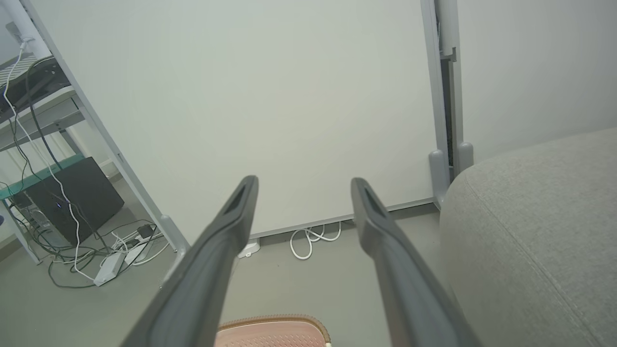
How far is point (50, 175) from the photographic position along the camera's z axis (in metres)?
1.36

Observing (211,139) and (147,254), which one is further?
(147,254)

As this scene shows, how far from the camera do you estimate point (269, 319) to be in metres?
0.47

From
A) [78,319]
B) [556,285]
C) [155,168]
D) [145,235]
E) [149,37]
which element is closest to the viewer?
[556,285]

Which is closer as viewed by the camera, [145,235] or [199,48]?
[199,48]

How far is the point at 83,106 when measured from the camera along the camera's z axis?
2.364 feet

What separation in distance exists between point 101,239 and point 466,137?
6.377 feet

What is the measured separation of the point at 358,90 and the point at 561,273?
0.53 meters

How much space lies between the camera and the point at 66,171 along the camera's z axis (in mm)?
1492

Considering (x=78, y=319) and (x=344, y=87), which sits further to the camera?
(x=78, y=319)

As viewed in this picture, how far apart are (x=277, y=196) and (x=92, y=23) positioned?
27.60 inches

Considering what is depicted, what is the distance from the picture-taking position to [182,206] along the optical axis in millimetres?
852

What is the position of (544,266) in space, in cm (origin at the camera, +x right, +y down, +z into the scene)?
(23.8, 9.4, 22.1)

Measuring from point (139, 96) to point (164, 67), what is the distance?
128mm

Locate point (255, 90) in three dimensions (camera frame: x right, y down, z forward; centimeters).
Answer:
(-13.7, -22.1, 64.1)

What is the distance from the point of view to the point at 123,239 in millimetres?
1279

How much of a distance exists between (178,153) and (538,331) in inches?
33.70

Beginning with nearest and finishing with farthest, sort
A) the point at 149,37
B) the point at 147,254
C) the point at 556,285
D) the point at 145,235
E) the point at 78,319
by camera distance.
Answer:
1. the point at 556,285
2. the point at 149,37
3. the point at 78,319
4. the point at 147,254
5. the point at 145,235

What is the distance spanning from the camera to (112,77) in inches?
25.84

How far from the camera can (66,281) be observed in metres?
1.15

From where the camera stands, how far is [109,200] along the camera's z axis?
5.959ft

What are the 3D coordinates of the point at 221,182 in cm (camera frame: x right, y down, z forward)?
(-28.1, 3.4, 78.8)

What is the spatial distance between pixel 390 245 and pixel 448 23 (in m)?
0.67
